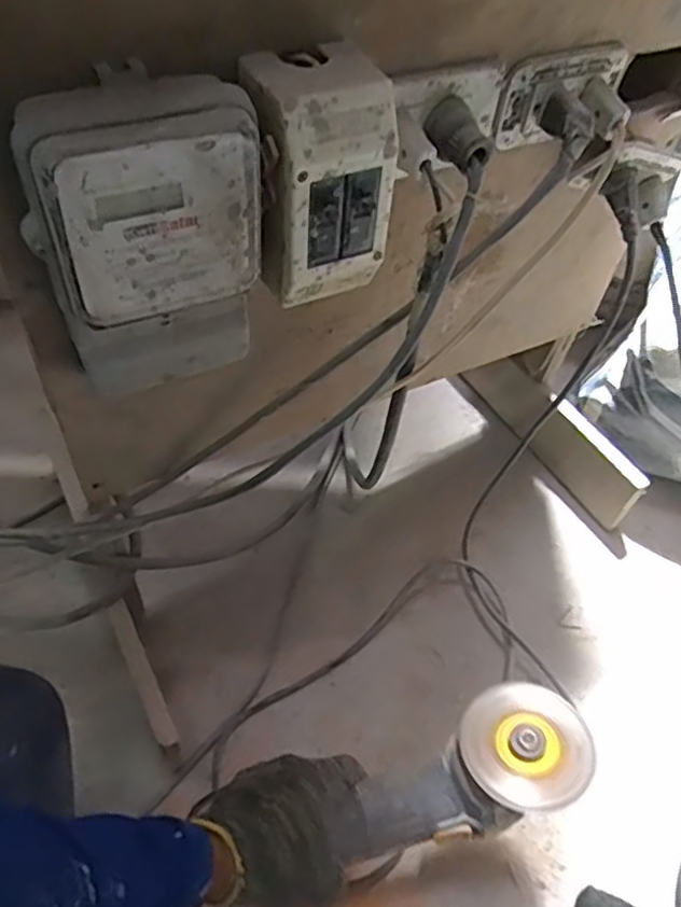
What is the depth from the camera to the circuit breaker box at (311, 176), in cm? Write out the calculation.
Edges: (320, 45), (350, 290)
Physical span across the view ~ 15.1 cm
Span in pixels = sqrt((350 - 320)**2 + (290 - 45)**2) = 247 px
Focal length ~ 670 px
Distance from the camera = focal length * physical span / span in pixels = 670 * 15.1 / 247 = 41.0 cm
